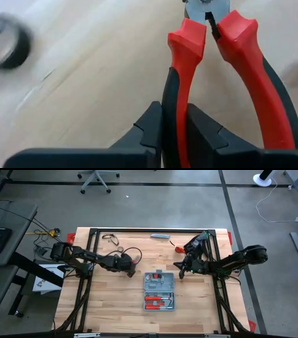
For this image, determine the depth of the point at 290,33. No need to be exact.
142 millimeters
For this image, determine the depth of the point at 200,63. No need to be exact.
147 millimeters
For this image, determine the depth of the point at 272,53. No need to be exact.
141 millimeters
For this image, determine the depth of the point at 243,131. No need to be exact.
137 millimeters
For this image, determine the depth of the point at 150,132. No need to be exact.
71 millimeters
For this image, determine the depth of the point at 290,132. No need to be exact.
88 millimeters
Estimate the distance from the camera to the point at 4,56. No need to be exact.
172 millimeters
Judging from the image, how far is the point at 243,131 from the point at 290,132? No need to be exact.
50 millimeters
